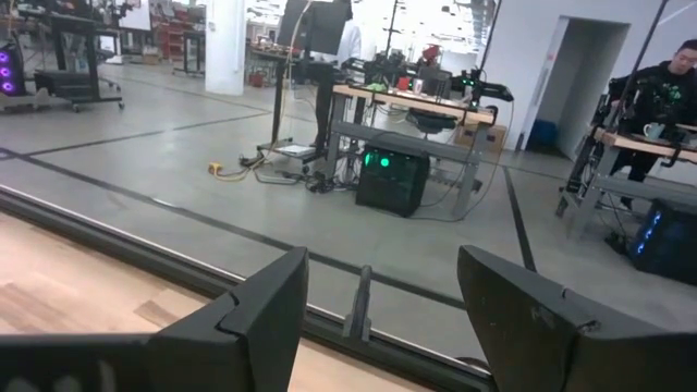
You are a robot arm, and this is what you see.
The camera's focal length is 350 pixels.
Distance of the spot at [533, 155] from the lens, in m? about 5.335 meters
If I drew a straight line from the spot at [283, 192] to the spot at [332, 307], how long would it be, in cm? about 132.1 centimeters
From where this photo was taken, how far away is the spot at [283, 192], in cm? about 273.2 centimeters
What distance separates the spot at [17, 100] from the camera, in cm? about 343.9 centimeters
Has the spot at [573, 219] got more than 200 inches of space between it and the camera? nope
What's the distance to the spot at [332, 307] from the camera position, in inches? about 63.3 inches
